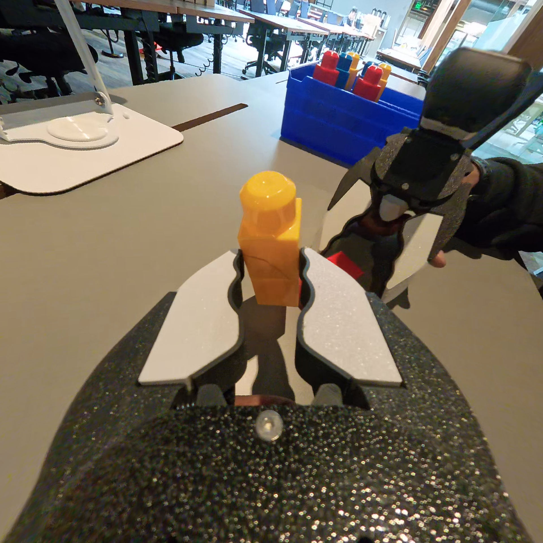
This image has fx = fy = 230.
From the camera, how far is point column 278, row 43? Around 362.0 centimetres.
Tell me if point column 4, row 413 is nearer to the camera than 6.8 centimetres. Write 1 for yes and 0 for no. 0
What's the straight distance from point column 56, row 157 over to point column 271, row 397? Roughly 34.0 centimetres in a straight line.
how far away is point column 435, row 173 from the camera in this shot Around 19.6 centimetres.
i need the depth for point column 27, row 405 The depth is 12.7 centimetres.
Can you measure point column 435, row 173 to point column 278, row 43? About 492.5 centimetres, straight-line.
Assess if point column 271, row 397 is at a larger distance from the camera than point column 56, row 157. Write 1 for yes and 0 for no. 0
